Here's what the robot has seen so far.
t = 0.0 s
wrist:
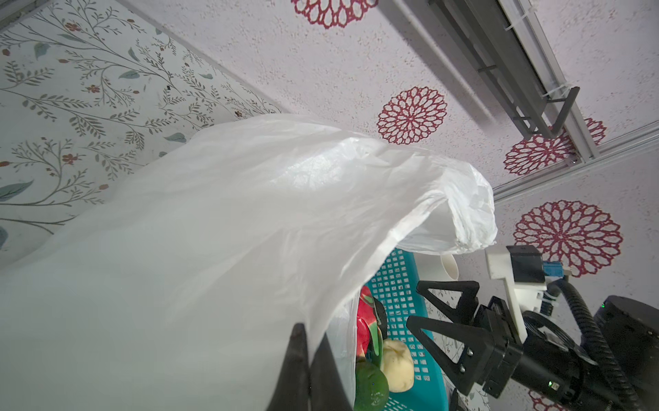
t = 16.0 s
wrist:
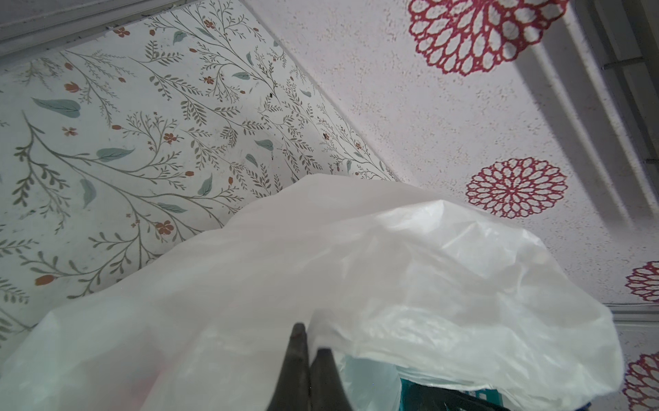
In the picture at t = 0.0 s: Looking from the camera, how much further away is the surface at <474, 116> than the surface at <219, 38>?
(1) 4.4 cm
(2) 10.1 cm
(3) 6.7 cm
2
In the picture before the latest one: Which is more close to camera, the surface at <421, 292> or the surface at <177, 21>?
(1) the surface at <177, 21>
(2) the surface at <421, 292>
2
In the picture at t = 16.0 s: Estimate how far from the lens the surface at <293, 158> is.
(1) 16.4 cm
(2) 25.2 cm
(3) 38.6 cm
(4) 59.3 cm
3
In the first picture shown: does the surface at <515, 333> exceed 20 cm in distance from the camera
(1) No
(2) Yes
2
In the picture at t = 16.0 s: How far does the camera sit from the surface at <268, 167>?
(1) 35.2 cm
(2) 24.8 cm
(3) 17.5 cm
1
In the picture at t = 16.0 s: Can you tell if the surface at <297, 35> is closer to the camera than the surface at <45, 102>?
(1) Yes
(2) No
2
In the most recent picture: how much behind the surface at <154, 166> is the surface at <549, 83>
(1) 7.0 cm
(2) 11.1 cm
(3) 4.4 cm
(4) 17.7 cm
2
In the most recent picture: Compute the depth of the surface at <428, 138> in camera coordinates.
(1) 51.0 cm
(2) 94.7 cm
1
